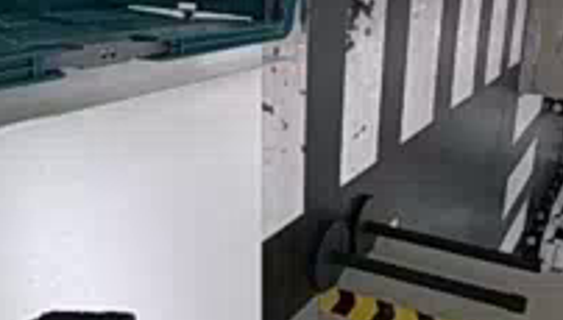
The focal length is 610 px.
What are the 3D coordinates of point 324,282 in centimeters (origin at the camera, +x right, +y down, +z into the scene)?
(20.3, 55.3, 274.8)

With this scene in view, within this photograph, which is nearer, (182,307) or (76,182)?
(76,182)

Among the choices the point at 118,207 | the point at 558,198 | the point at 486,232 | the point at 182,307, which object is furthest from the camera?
the point at 558,198

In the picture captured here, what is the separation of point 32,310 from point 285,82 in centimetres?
177.4

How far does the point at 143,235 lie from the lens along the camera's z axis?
0.559 meters

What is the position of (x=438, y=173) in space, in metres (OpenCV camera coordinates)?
(1.103, 0.098, 4.122)

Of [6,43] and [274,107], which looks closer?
[6,43]

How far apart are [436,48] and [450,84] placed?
488 millimetres

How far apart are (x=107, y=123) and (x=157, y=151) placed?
0.065m

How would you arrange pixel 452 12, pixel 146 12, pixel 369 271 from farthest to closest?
1. pixel 452 12
2. pixel 369 271
3. pixel 146 12

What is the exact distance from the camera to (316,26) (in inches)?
90.75

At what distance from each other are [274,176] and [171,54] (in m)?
1.945

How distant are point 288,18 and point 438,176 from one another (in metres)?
3.901

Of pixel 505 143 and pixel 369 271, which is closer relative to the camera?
pixel 369 271

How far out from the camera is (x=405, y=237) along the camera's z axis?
2.940 metres

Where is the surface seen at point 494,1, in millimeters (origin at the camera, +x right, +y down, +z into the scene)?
(1699, -1269, 4600)

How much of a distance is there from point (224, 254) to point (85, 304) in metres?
0.182

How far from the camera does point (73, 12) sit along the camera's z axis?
0.445 meters

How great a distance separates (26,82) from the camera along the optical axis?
0.834ft

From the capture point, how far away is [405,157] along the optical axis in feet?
11.407

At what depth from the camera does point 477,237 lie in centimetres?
576.9

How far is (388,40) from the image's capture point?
115.02 inches

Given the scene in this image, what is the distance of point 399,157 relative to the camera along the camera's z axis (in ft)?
11.095
